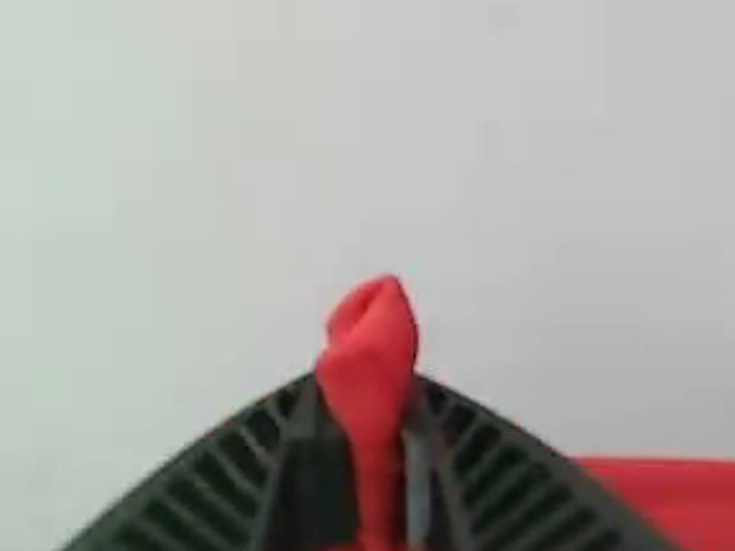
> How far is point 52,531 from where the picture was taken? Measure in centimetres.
It's roughly 63.8 cm from the lens.
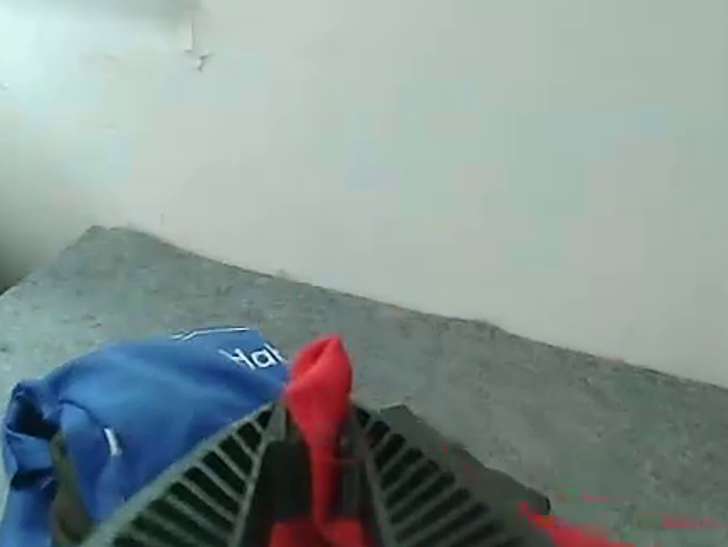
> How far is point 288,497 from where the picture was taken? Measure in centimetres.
It's roughly 12.4 cm from the lens.
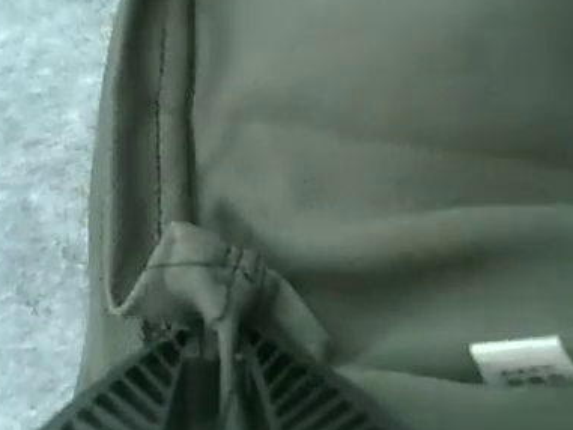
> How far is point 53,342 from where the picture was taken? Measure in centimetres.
It's roughly 15.0 cm from the lens.
